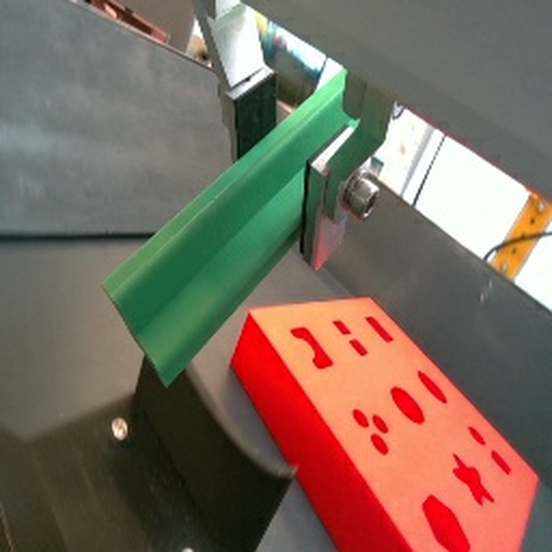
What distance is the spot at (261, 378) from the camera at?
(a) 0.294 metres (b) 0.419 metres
(a)
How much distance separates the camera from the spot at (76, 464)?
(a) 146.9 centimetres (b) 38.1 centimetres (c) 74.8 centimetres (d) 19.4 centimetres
(d)
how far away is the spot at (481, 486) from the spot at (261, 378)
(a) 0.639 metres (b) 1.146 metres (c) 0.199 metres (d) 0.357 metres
(c)
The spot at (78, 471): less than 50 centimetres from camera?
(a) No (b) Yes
(b)
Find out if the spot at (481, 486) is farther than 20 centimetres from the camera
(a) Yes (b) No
(a)
